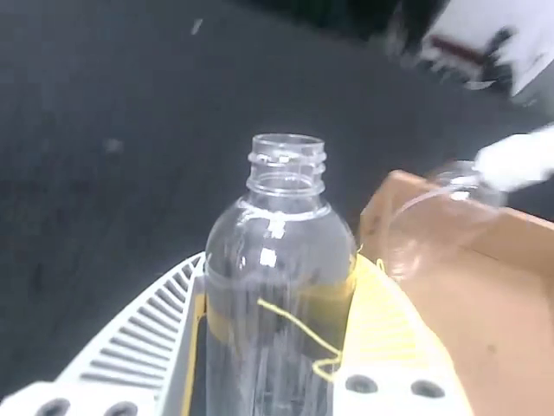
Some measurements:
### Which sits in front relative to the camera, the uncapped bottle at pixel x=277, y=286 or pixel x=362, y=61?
the uncapped bottle at pixel x=277, y=286

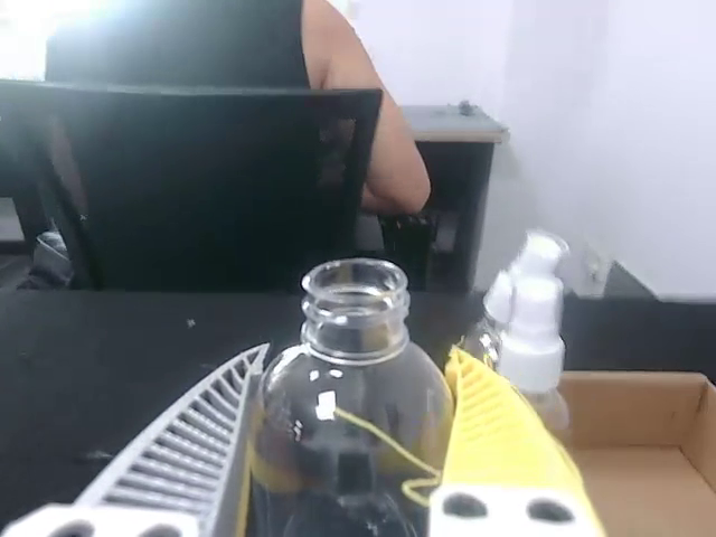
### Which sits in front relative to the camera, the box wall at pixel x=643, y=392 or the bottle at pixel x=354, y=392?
the bottle

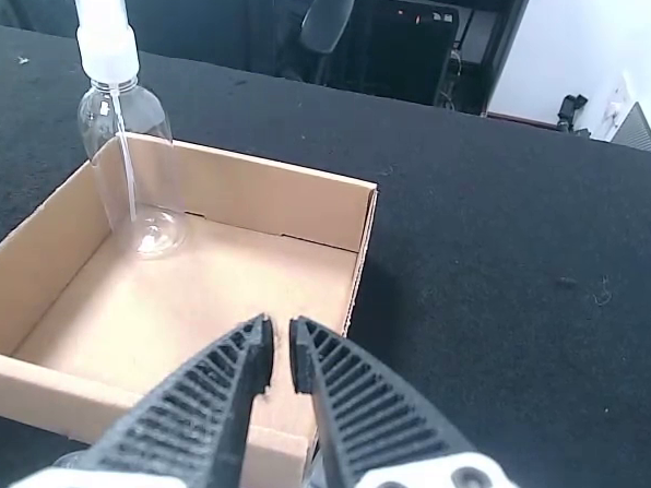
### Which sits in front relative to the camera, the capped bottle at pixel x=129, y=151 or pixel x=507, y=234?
the capped bottle at pixel x=129, y=151

